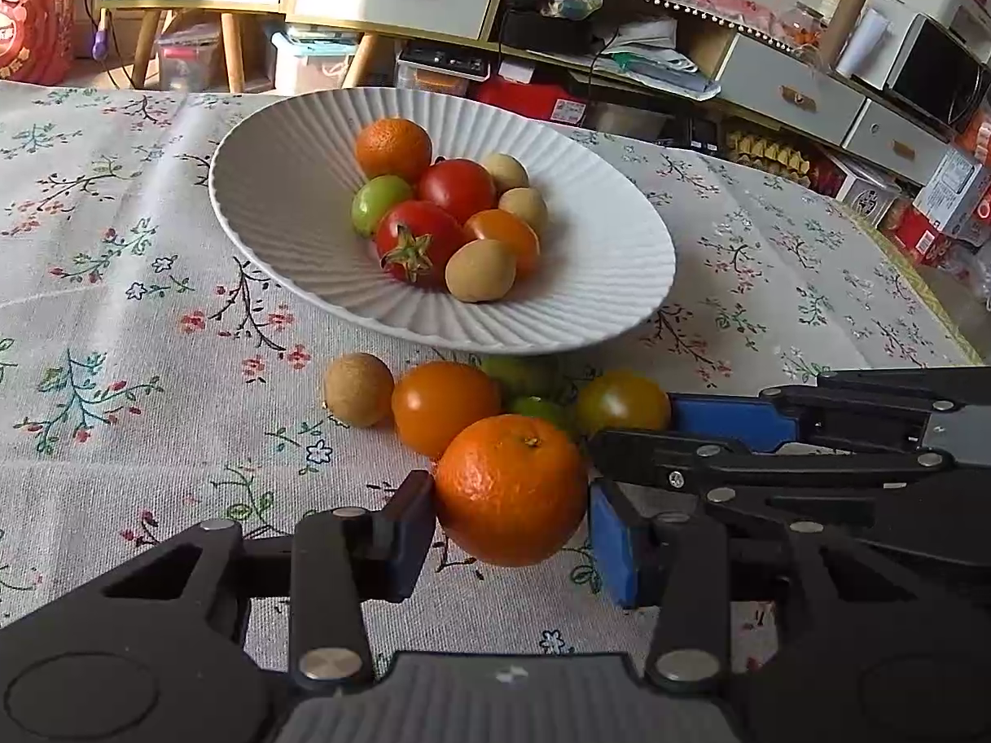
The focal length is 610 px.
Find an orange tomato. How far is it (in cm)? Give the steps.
Location: (444, 406)
Opposite edges: (397, 433), (481, 370)
Size in the image = √((481 - 397)² + (433 - 370)²) = 105 px
Real size ≈ 3.5 cm
Distance = focal length × real size / size in the image = 610 × 3.5 / 105 = 20.3 cm
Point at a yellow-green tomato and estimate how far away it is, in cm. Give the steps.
Location: (623, 404)
Opposite edges: (574, 405), (669, 399)
Size in the image = √((669 - 574)² + (405 - 399)²) = 95 px
Real size ≈ 3.3 cm
Distance = focal length × real size / size in the image = 610 × 3.3 / 95 = 21.2 cm
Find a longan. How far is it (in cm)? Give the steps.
Location: (358, 388)
Opposite edges: (355, 427), (361, 353)
Size in the image = √((361 - 355)² + (427 - 353)²) = 74 px
Real size ≈ 2.4 cm
Distance = focal length × real size / size in the image = 610 × 2.4 / 74 = 19.8 cm
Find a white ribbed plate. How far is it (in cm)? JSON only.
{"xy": [269, 174], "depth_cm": 24.3}
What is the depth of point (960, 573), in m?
0.084
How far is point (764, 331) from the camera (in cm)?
31.9
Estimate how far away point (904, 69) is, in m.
1.216
